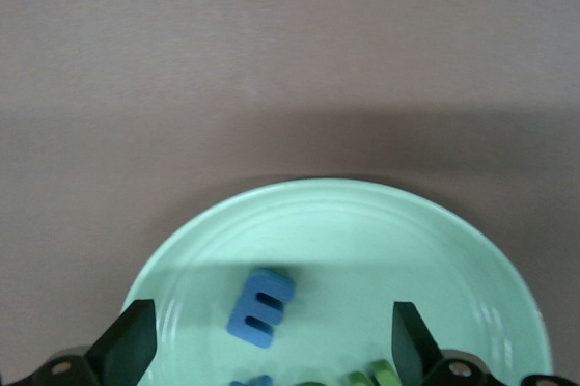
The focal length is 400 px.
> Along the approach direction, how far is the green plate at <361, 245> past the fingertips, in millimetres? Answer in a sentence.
The green plate at <361, 245> lies ahead of the gripper tips, along the gripper axis, by 30 millimetres.
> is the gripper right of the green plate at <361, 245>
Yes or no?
no
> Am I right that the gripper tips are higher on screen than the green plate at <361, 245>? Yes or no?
No.
